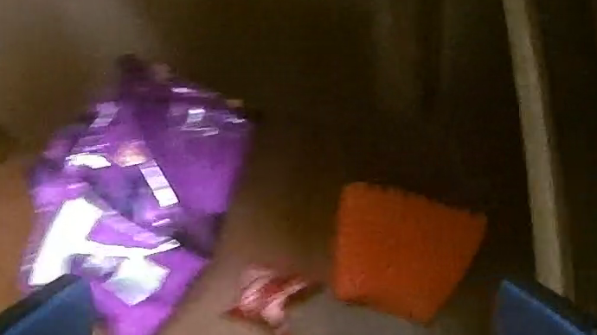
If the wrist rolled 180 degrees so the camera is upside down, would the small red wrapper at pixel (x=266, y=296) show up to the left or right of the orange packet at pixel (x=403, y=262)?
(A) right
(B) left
(A) right
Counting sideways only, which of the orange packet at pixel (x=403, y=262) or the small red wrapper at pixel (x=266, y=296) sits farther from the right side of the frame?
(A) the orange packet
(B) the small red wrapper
(B) the small red wrapper
